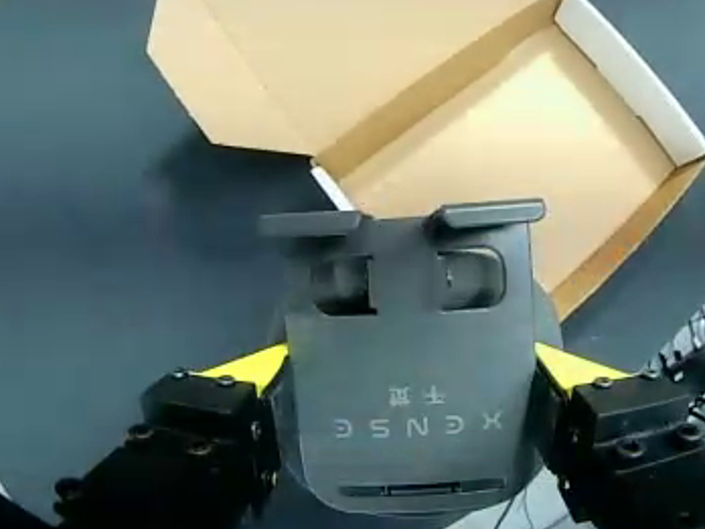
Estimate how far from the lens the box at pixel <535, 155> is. About 23.5 centimetres
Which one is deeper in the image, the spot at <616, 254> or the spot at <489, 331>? The spot at <616, 254>
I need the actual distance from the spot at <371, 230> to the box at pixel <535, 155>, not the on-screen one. About 18.4 centimetres
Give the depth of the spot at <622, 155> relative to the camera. About 22.7 centimetres
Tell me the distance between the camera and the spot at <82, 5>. About 28.9 centimetres
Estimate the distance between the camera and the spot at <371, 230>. About 9.6 centimetres
